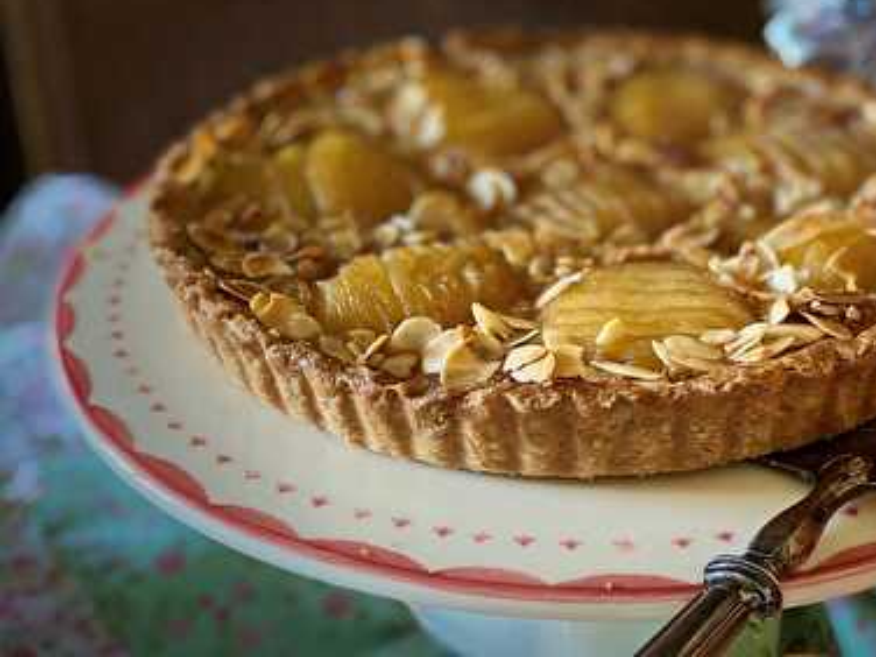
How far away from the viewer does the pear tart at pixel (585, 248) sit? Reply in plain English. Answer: About 63.9 centimetres.
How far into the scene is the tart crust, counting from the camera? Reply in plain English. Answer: About 53.9 centimetres from the camera.
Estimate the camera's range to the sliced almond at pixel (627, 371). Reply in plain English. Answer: Around 55.3 centimetres.
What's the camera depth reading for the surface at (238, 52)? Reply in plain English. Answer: Estimated at 82.0 centimetres.
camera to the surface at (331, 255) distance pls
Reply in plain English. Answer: It's 62.9 centimetres away.
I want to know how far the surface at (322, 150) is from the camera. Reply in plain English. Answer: About 67.4 centimetres from the camera.
